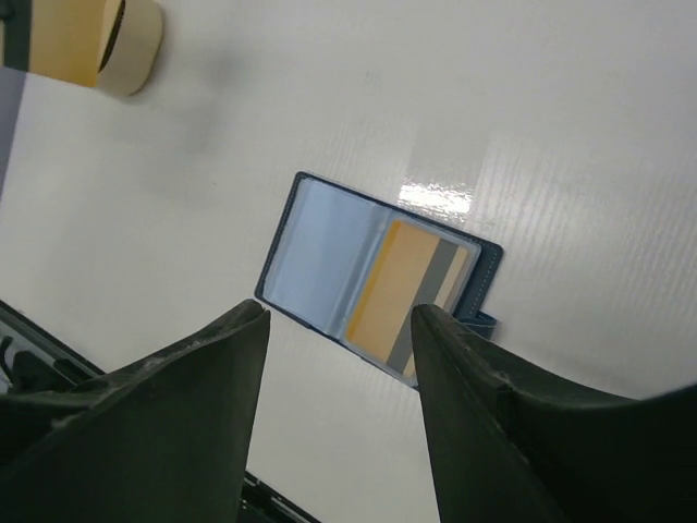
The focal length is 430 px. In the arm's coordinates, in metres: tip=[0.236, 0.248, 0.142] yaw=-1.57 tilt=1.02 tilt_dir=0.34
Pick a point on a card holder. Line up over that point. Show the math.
Card holder: pixel (354, 260)
Spot straight below the gripper: (443, 300)
Error right in the image ~ -0.058 m
Error up in the image ~ 0.026 m
Image right, in the arm's axes = (cos(yaw), sin(yaw)) = (cos(-1.57), sin(-1.57)) = (0.001, -1.000)
Image up, in the arm's axes = (-sin(yaw), cos(yaw)) = (1.000, 0.001)
Move = error right * image right + error up * image up = -0.058 * (0.001, -1.000) + 0.026 * (1.000, 0.001) = (0.026, 0.058) m
Goal = tip + move = (0.236, 0.248) + (0.026, 0.058) = (0.262, 0.306) m
Distance to move = sqrt(0.026**2 + 0.058**2) = 0.064 m
Lined up to begin with (within 0.02 m)? 0.064 >= 0.02, so no
